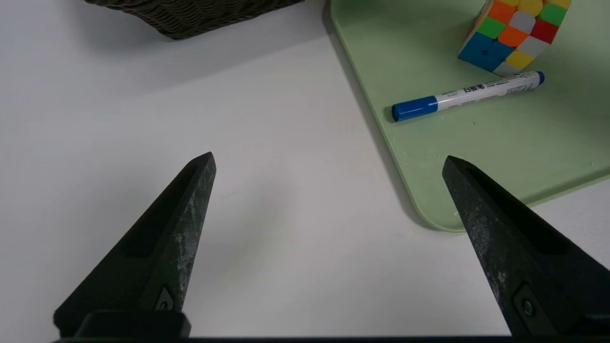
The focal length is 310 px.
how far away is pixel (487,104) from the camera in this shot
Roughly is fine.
Pixel (487,104) sits about 29cm away.

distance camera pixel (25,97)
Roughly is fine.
Somewhere near 31cm.

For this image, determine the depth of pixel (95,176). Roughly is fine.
About 29cm from the camera.

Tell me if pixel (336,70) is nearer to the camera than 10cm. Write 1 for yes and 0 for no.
0

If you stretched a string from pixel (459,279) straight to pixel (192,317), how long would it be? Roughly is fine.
About 22cm apart.

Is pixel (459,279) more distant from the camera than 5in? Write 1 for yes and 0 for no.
1

